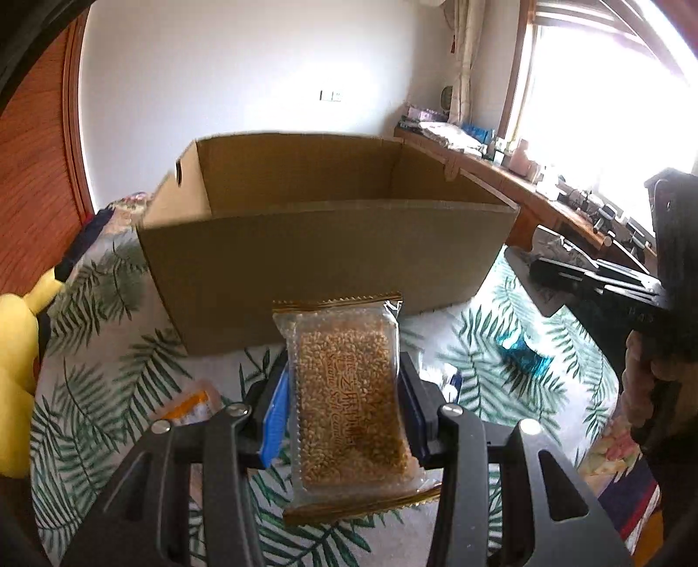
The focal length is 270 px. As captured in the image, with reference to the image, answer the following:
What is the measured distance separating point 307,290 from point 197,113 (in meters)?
1.91

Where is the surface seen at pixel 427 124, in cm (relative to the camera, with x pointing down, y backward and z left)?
(-115.9, -156.4, -56.9)

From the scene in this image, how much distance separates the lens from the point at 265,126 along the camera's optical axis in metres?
1.59

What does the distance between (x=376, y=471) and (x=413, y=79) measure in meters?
2.43

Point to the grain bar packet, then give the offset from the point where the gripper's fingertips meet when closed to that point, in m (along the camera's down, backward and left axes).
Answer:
[349,392], offset (0.006, 0.030, -0.001)

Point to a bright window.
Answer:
[610, 87]

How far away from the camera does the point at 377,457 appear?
0.283ft

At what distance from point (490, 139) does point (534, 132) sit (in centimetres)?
34.9

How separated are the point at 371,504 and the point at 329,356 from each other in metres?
0.06

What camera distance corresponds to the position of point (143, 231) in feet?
0.35

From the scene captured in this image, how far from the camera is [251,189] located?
331 millimetres

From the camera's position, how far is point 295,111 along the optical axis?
158.4cm

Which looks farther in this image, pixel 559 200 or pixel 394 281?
pixel 559 200

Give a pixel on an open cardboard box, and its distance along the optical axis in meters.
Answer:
(323, 270), 0.172 meters

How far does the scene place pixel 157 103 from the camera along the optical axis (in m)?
1.11

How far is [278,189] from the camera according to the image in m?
0.34

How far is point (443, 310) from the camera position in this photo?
0.27 m

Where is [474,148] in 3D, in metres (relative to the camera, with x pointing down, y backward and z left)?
(-0.916, -1.412, -0.827)

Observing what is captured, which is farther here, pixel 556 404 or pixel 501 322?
pixel 501 322

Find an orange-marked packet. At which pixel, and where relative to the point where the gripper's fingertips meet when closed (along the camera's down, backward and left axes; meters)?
[192,401], offset (0.041, -0.018, 0.104)

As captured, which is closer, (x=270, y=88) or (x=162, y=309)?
(x=162, y=309)
